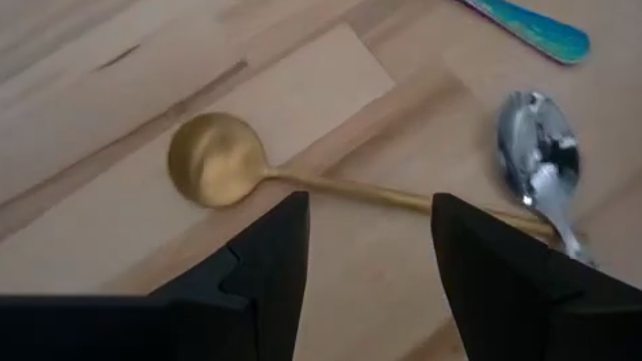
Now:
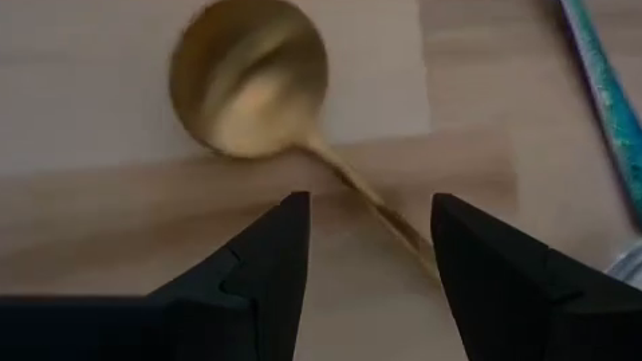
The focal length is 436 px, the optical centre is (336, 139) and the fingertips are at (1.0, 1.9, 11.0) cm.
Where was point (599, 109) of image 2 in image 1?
[486, 13]
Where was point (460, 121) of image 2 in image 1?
[409, 68]
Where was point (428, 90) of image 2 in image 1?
[381, 64]
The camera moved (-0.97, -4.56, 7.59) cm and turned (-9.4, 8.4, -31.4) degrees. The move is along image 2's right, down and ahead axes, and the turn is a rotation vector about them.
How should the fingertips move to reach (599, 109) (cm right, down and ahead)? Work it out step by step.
In image 1: (486, 13)
Lens distortion: small
Without the rotation = (486, 13) rotated by (9.4, -8.4, 31.4) degrees = (487, 25)
Parallax in x = 487 - 599 = -112 px
Pixels from centre = 487 - 336 = 151 px
Depth = (focal length * move right - pixels from centre * move ahead) / parallax = (436 * (-0.97) - 151 * 7.59) / (-112) = (-422.92 - 1146.09) / (-112) = -1569.01 / (-112) = 14.0 cm
Right of the camera ≈ 8.6 cm
Down from the camera ≈ -1.0 cm
From the fingertips = (right, down, depth) - fingertips = (8.6, -1.0, 14.0) - (1.0, 1.9, 11.0) = (7.6, -2.9, 3.0) cm
Between the fingers? no
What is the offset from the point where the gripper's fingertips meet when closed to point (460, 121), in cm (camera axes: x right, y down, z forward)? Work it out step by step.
In image 1: (409, 68)
Lens distortion: small
Without the rotation = (409, 68) rotated by (9.4, -8.4, 31.4) degrees = (395, 30)
Parallax in y = 30 - 121 = -91 px
Pixels from centre = 30 - 139 = -109 px
Depth = (focal length * move down - pixels from centre * move ahead) / parallax = (436 * (-4.56) - (-109) * 7.59) / (-91) = (-1988.16 - (-827.31)) / (-91) = -1160.85 / (-91) = 12.8 cm
Right of the camera = (x - centre x) * depth / focal length = (460 - 336) * 12.8 / 436 = 3.6 cm
Down from the camera = (y - centre y) * depth / focal length = (121 - 139) * 12.8 / 436 = -0.5 cm
From the fingertips = (right, down, depth) - fingertips = (3.6, -0.5, 12.8) - (1.0, 1.9, 11.0) = (2.6, -2.4, 1.8) cm
Between the fingers? no
